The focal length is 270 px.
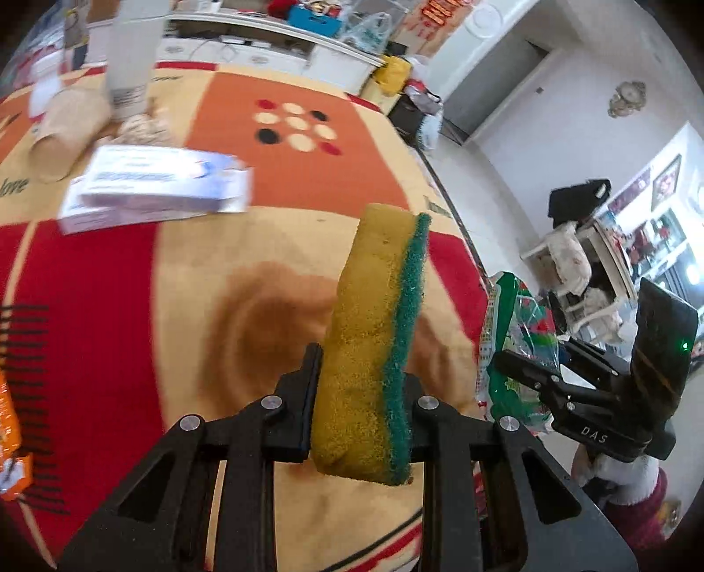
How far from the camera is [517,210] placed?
2.370 metres

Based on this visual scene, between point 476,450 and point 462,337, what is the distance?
19.6 centimetres

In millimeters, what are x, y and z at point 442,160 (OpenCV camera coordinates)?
(791, -1081, 2031)

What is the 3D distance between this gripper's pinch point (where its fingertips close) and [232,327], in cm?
7.2

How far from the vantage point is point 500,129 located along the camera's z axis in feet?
8.153

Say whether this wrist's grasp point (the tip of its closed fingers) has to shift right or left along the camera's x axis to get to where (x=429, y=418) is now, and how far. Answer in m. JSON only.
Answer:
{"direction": "right", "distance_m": 0.024}

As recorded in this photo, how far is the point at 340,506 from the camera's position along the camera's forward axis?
0.405 ft

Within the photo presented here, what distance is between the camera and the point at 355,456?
0.216 ft

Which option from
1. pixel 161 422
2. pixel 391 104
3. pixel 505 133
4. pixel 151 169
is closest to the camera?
pixel 161 422

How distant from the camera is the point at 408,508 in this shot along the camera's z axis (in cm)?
13.8

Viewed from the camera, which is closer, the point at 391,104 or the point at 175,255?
the point at 175,255

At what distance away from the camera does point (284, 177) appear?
0.765ft

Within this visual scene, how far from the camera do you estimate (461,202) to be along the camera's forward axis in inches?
67.96

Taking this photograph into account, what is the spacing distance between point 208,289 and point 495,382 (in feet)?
0.668

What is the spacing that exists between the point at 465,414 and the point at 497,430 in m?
0.162

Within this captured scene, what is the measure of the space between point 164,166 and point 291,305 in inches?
5.09

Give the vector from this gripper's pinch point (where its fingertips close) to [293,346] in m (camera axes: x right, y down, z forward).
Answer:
(-0.034, 0.001, 0.034)

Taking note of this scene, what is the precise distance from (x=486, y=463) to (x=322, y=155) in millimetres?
307

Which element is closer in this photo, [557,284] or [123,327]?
[123,327]

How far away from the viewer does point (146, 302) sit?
129 mm

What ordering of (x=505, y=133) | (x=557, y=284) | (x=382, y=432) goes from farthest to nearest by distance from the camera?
(x=505, y=133), (x=557, y=284), (x=382, y=432)

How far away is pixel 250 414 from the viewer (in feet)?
0.231

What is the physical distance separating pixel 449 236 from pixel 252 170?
245 millimetres

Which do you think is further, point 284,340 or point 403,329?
point 284,340

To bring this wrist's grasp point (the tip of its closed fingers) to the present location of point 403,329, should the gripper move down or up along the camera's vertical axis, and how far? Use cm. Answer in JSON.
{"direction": "up", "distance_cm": 2.1}

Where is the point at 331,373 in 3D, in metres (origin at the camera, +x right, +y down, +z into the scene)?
(-0.005, 0.027, 0.084)

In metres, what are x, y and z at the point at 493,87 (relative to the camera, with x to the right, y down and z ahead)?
(2.075, -2.891, 2.699)
